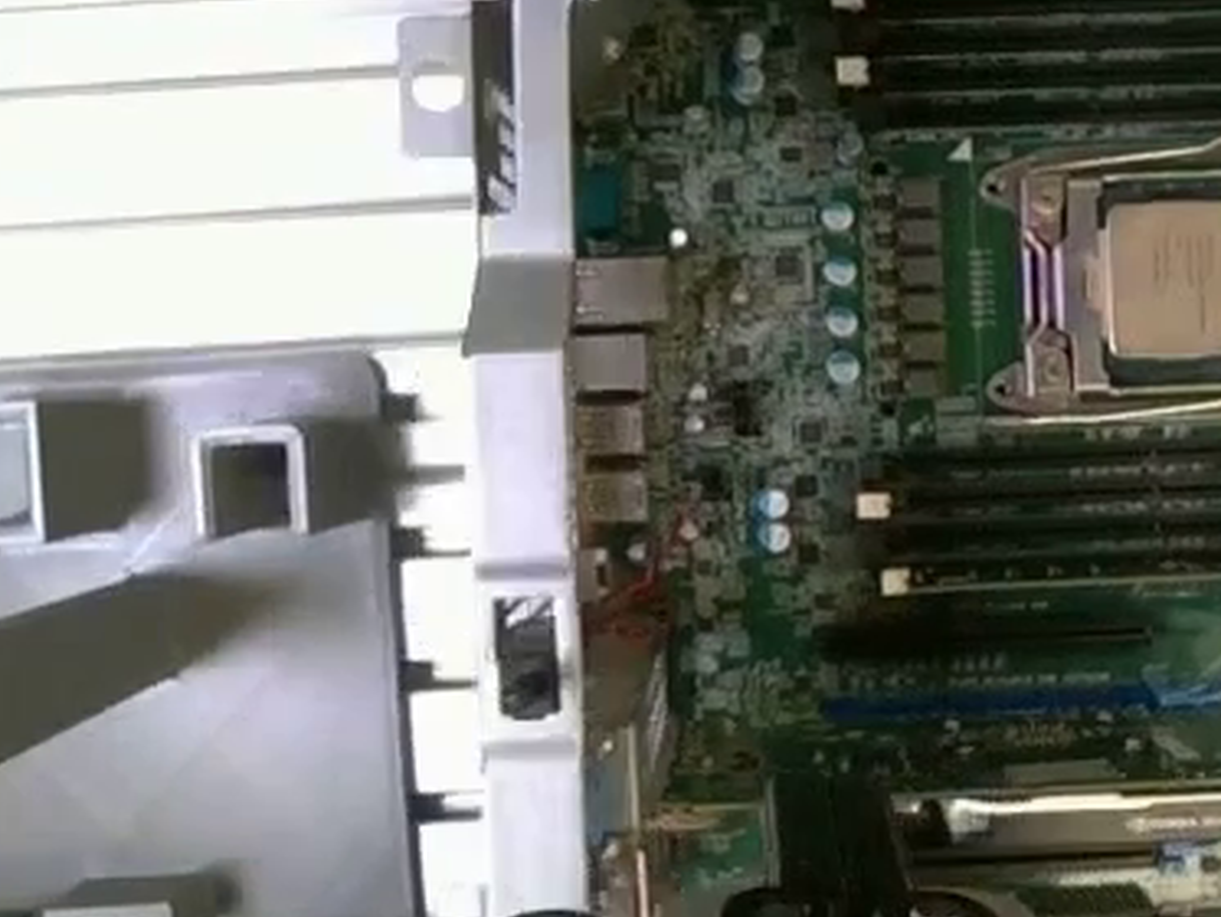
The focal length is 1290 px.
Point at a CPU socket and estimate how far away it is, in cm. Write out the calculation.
Pixel: (1173, 260)
Edges: (1162, 147), (1171, 416)
Span in the image = sqrt((1171 - 1162)**2 + (416 - 147)**2) = 269 px
True span ~ 7.4 cm
Depth = focal length * true span / span in the image = 1290 * 7.4 / 269 = 35.5 cm
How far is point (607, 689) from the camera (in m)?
0.274
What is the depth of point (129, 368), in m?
0.375
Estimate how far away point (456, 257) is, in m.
0.379
